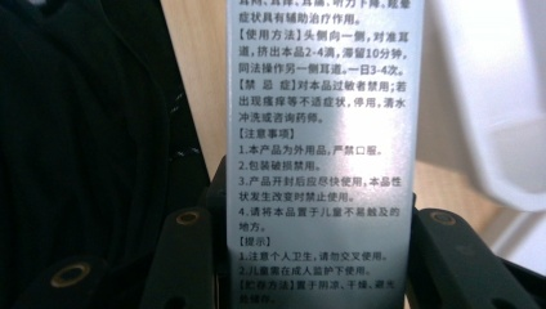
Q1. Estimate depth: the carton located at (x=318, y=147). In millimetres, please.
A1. 66 millimetres.

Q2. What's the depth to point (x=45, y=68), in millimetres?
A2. 243 millimetres.

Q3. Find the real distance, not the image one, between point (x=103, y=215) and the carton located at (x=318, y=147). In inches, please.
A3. 10.7 inches.

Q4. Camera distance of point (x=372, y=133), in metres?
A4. 0.066 metres.

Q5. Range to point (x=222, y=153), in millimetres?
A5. 249 millimetres.

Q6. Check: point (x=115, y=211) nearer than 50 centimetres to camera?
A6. Yes.

